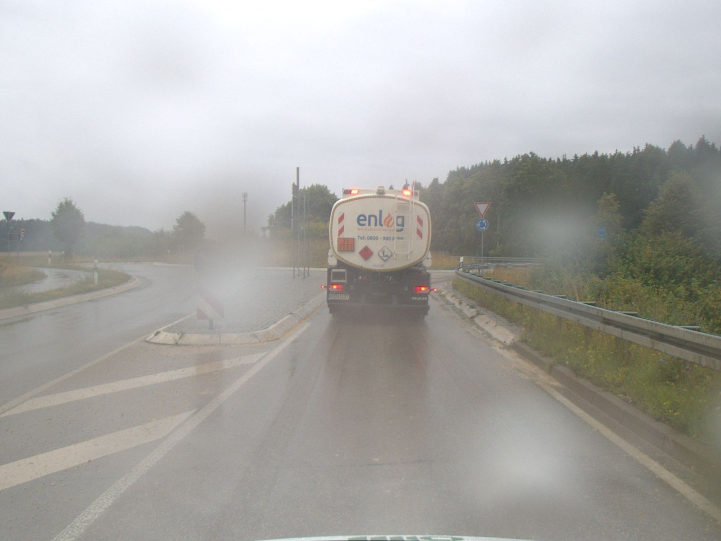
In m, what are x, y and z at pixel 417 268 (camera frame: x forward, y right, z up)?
(16.82, 1.31, 0.04)

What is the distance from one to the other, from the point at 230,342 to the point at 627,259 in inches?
1123

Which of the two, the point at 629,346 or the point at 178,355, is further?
the point at 178,355

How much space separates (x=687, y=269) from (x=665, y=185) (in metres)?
11.0

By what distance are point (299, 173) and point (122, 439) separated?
36.4 ft

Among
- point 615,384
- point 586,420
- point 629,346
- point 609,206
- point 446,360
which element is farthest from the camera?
point 609,206

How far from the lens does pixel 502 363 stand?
11.2 m

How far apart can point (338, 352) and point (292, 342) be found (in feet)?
9.58

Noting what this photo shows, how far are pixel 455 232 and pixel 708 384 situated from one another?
9.92m

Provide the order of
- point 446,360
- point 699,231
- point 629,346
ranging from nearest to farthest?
point 629,346 < point 446,360 < point 699,231

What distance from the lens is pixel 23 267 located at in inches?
1352

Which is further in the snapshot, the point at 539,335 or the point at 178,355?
the point at 178,355

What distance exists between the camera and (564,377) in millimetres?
9577

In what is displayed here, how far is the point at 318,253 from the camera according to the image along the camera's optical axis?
55.5ft

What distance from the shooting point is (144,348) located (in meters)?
13.3

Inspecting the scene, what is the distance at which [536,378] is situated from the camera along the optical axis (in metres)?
9.99

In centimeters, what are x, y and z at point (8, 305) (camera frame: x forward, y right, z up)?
(2020, -972, -92)

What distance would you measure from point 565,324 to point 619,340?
4087 mm

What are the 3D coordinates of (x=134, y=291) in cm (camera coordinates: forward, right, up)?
(1346, -417, -37)

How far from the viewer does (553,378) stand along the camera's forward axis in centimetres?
981

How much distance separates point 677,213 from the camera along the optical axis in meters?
42.3

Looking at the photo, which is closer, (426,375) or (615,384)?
(615,384)

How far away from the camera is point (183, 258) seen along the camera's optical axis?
1365cm
